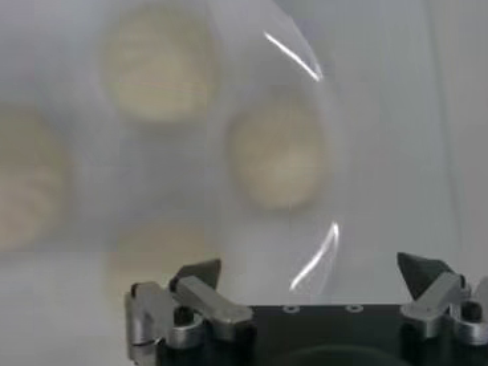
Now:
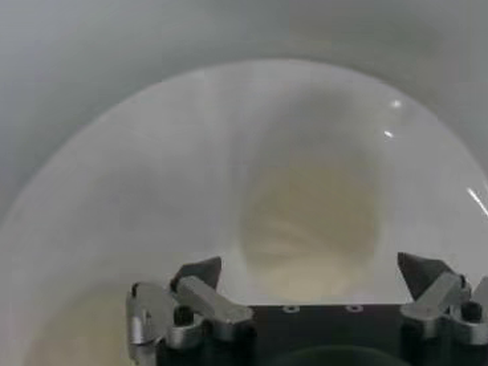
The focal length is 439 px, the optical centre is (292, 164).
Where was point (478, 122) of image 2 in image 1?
[278, 2]
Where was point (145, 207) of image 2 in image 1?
[3, 48]
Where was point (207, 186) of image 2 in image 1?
[60, 34]
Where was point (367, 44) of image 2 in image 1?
out of view
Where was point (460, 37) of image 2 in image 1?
out of view
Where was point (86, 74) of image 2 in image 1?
out of view
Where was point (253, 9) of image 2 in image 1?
out of view
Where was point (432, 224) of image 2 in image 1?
[255, 71]
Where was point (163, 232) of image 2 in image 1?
[23, 71]
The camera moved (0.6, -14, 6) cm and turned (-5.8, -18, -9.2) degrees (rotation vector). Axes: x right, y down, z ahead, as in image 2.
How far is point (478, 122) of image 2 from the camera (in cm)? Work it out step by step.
Match in image 1: (278, 2)
Lens distortion: small
Without the rotation = (278, 2) rotated by (5.8, 18, 9.2) degrees = (455, -49)
Parallax in y = -49 - 122 = -171 px
Pixels from centre = -49 - 164 = -213 px
Depth = (focal length * move down - pixels from centre * move ahead) / parallax = (439 * (-14) - (-213) * 6) / (-171) = (-6146 - (-1278)) / (-171) = -4868 / (-171) = 28.5 cm
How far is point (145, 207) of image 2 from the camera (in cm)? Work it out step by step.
Match in image 1: (3, 48)
Lens distortion: small
Without the rotation = (3, 48) rotated by (5.8, 18, 9.2) degrees = (187, -13)
Parallax in y = -13 - 207 = -220 px
Pixels from centre = -13 - 164 = -177 px
Depth = (focal length * move down - pixels from centre * move ahead) / parallax = (439 * (-14) - (-177) * 6) / (-220) = (-6146 - (-1062)) / (-220) = -5084 / (-220) = 23.1 cm
